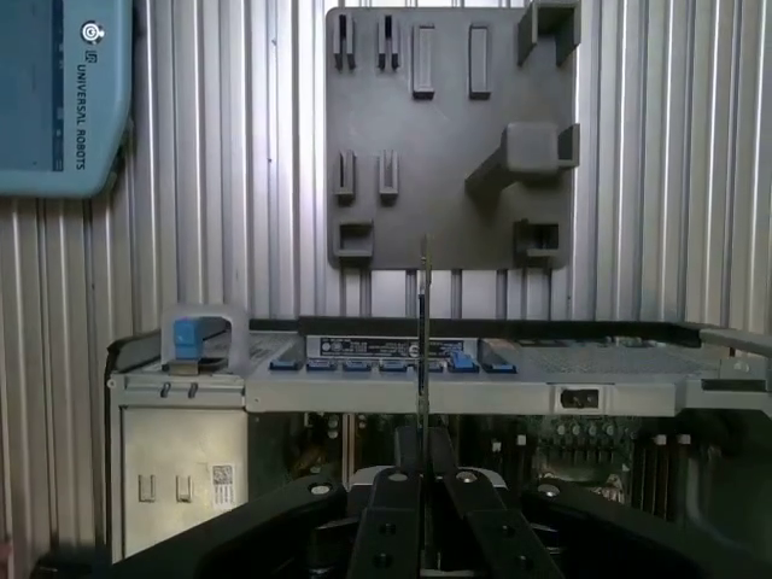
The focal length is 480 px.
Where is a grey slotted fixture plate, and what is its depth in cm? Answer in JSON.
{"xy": [414, 126], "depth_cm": 39.6}
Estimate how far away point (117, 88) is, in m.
0.360
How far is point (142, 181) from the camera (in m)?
0.402
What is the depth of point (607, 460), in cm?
40.0
